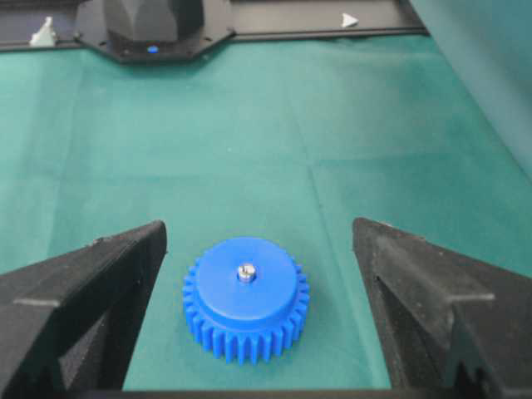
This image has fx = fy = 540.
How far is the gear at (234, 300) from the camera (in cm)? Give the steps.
Physical span ≈ 8.7 cm
Opposite edges: (183, 300), (308, 300)
Apparent span = 308 − 183 = 125 px
Distance = focal length × physical span / apparent span = 540 × 8.7 / 125 = 37.6 cm
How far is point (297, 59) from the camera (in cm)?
64.9
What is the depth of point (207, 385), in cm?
35.5
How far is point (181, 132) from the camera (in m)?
0.539
